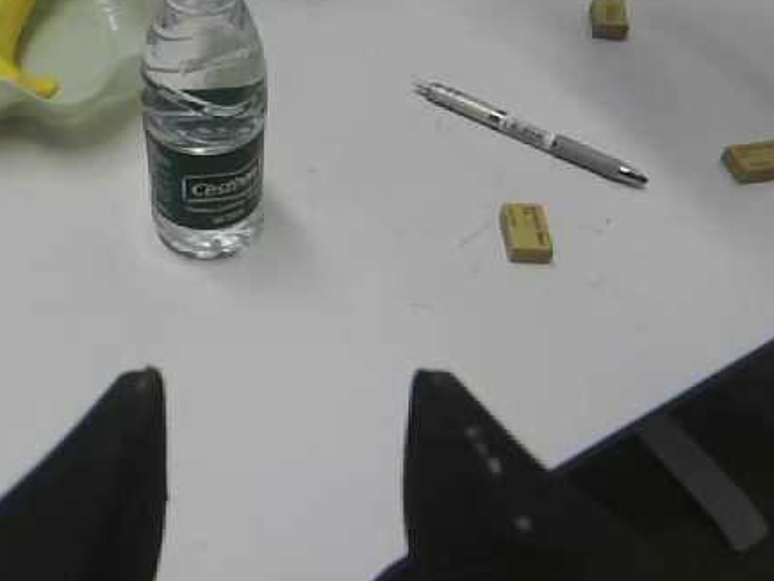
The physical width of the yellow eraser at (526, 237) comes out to 24 millimetres.
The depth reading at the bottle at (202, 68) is 369 millimetres.
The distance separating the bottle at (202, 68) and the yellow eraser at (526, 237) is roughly 203 millimetres.
